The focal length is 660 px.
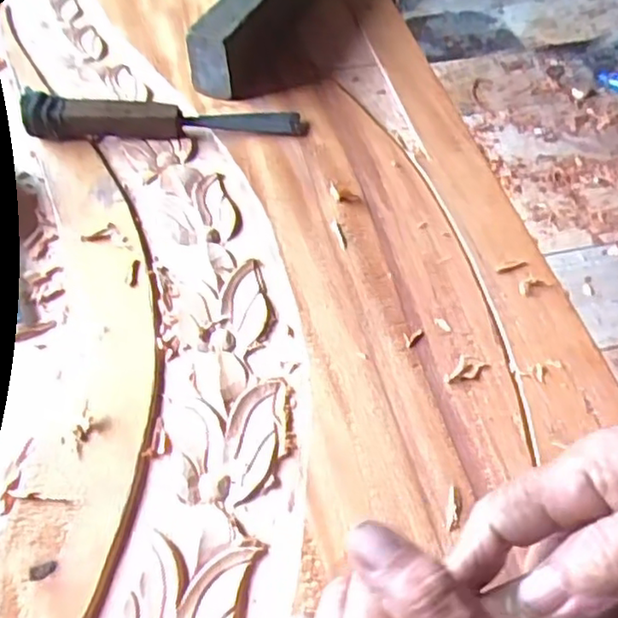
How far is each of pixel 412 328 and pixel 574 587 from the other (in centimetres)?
21.0

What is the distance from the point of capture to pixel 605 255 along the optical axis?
67.81 inches

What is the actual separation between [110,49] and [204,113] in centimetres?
15.0

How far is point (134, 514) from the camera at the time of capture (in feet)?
1.146

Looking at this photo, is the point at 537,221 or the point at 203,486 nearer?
the point at 203,486

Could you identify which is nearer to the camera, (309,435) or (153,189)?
(309,435)

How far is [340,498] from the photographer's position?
0.350 metres

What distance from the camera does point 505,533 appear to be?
0.252 m

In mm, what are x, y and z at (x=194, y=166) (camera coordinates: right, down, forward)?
(-91, -112, 523)

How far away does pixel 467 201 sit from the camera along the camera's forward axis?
1.610 ft

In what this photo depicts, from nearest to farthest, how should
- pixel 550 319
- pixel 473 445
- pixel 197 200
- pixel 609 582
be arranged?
pixel 609 582 < pixel 473 445 < pixel 550 319 < pixel 197 200

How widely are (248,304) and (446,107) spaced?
0.841 feet

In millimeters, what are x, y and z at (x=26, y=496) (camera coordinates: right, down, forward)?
(-150, 100, 353)

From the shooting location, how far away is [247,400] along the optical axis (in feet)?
1.286

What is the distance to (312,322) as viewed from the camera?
0.425 meters

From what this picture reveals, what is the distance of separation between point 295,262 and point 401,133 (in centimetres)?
16.6

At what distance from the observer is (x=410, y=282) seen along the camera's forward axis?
17.50 inches

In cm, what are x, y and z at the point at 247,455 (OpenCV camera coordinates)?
(-3.4, 8.1, 36.9)

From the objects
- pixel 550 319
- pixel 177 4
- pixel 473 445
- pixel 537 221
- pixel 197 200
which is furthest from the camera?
pixel 537 221

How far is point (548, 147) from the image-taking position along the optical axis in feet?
6.517

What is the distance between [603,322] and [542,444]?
136.6cm

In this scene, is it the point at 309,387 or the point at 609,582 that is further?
the point at 309,387

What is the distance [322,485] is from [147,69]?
424mm
